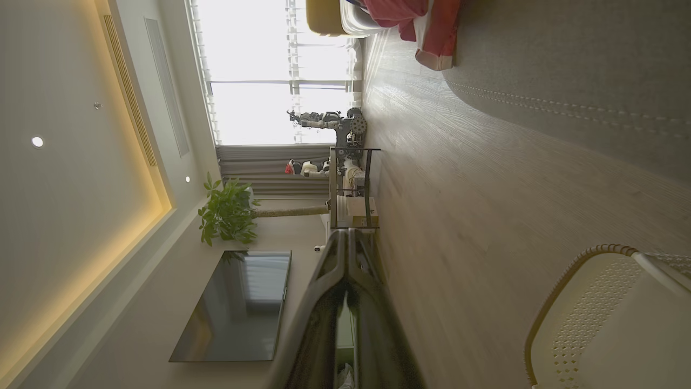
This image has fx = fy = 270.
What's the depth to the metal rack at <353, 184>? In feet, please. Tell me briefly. 10.4 ft.
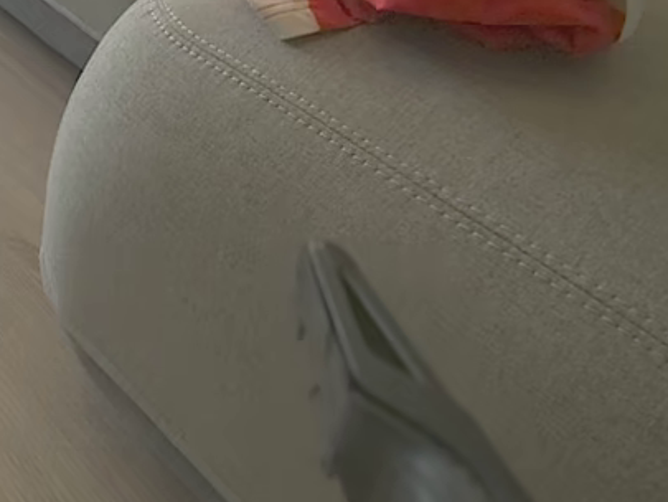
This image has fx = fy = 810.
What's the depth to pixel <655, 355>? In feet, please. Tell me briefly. 1.1 ft.
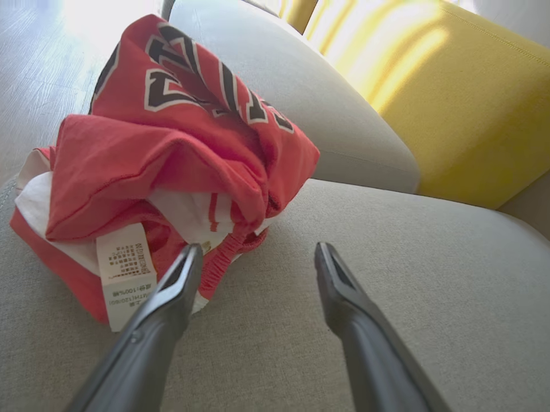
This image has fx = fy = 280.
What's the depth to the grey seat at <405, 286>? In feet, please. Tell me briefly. 1.0 ft.
